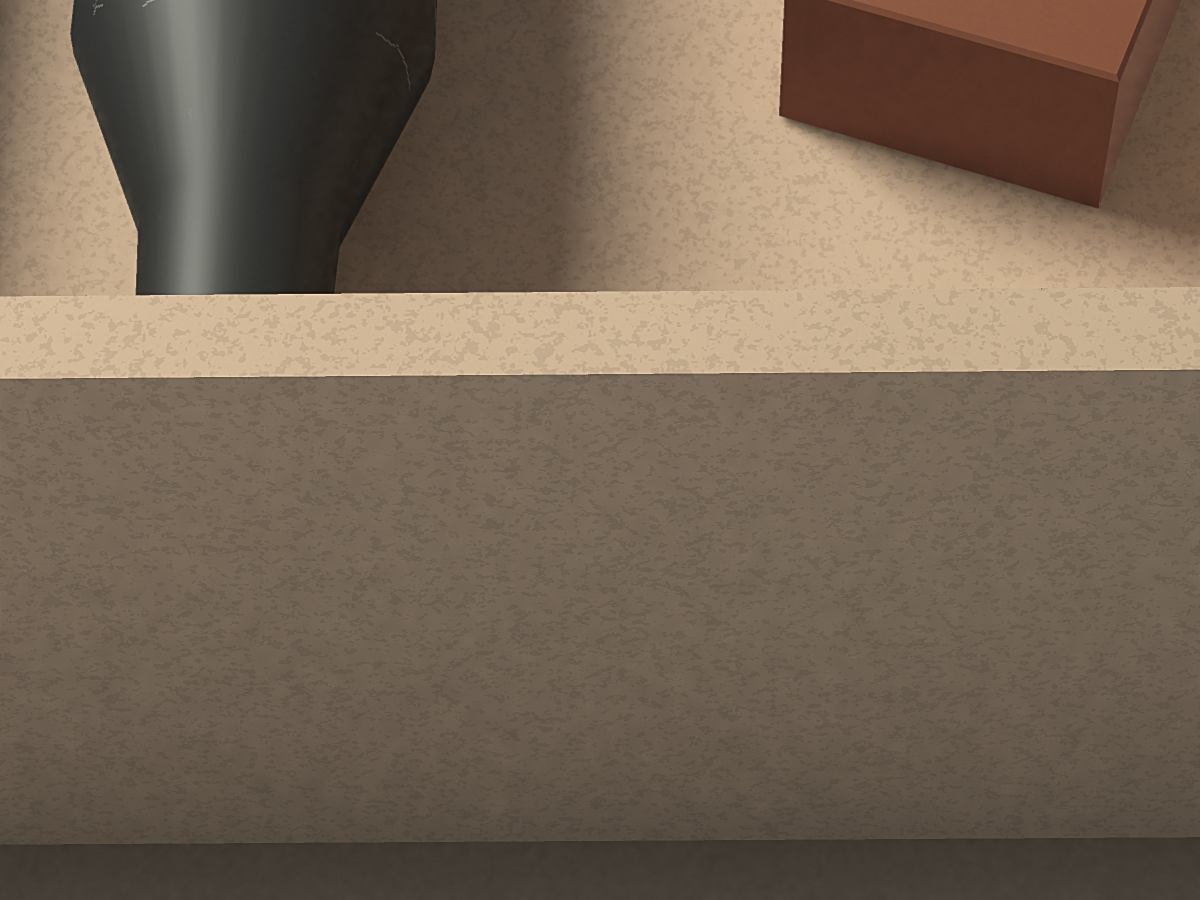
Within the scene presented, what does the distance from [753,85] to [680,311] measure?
7.13 inches

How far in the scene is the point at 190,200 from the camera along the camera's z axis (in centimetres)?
53.7

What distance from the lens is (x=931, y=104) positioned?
23.01 inches

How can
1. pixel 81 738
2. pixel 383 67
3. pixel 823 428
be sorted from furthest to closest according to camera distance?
1. pixel 383 67
2. pixel 81 738
3. pixel 823 428

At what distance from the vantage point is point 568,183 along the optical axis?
595 mm

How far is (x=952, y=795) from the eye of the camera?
51.4cm

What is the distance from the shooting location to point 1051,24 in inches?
22.40

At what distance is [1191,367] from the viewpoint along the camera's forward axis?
16.80 inches

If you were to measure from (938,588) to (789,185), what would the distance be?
0.467 ft

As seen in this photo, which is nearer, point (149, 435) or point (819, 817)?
point (149, 435)

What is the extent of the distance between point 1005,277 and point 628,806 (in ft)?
0.402

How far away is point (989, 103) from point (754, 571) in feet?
0.470

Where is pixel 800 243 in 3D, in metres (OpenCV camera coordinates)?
(0.034, -0.035, 0.587)

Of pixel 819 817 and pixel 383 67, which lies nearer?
pixel 819 817

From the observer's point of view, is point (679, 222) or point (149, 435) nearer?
point (149, 435)

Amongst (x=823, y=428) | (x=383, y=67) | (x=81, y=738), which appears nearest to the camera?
(x=823, y=428)

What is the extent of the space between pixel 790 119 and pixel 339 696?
6.33 inches

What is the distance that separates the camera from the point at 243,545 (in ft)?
1.505

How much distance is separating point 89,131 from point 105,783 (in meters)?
0.140

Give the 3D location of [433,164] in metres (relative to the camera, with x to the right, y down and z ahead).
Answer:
(-0.029, -0.049, 0.598)

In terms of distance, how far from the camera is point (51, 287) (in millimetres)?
584

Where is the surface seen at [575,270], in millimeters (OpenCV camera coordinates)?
(-4, -30, 584)

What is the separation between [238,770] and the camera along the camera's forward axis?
50.8 cm
